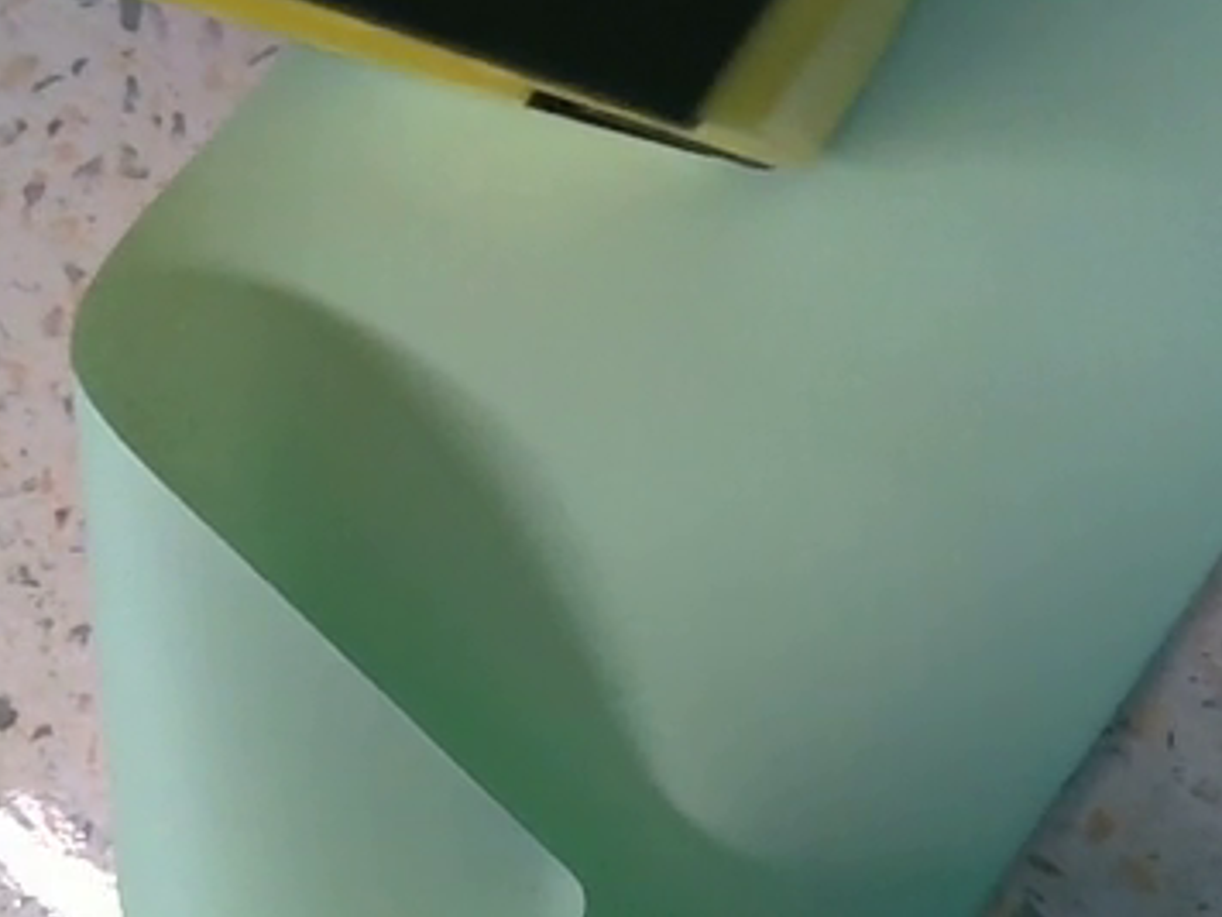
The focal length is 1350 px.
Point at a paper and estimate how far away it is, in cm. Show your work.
Position in the image: (743, 523)
Edge pixels: (349, 66), (1167, 626)
Size in the image = sqrt((1167 - 349)^2 + (626 - 66)^2) = 991 px
Actual size ≈ 9.0 cm
Distance = focal length * actual size / size in the image = 1350 * 9.0 / 991 = 12.3 cm
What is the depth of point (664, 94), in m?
0.07
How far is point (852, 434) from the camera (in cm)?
11.4
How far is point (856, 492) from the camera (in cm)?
11.4
